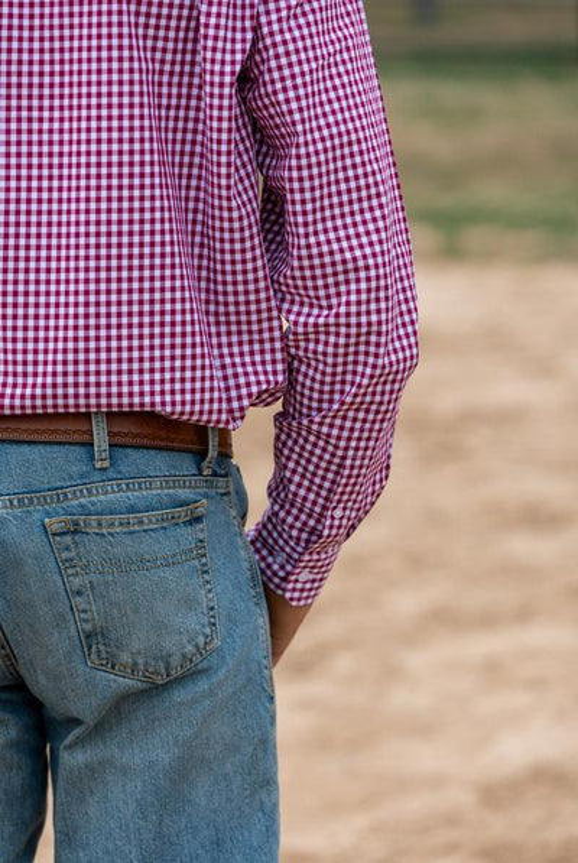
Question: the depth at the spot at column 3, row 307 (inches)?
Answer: 78.7 in

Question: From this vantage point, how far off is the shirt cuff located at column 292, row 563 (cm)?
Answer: 222.1 cm

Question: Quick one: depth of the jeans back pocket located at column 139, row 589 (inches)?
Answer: 79.3 in

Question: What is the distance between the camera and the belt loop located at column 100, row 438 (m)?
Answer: 2.007 m

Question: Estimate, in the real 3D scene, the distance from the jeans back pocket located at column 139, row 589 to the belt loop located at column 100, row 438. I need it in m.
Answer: 0.139 m

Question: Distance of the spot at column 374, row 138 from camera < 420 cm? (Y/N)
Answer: Y

